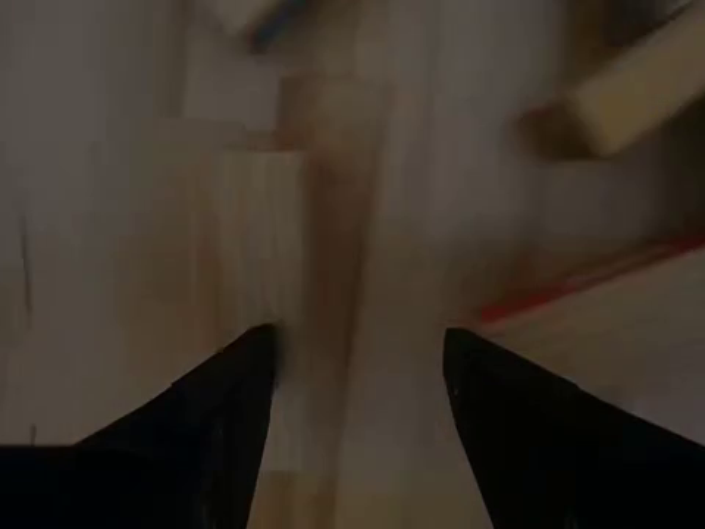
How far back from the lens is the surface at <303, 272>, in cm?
12.0 cm, roughly.
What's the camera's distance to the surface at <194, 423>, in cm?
6.0 cm or so.
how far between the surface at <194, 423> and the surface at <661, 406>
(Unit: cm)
Roughly 12.4 cm.
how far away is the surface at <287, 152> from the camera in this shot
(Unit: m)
0.115 m.
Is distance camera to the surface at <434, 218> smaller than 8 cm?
no
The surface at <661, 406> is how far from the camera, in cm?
Approximately 12.9 cm.
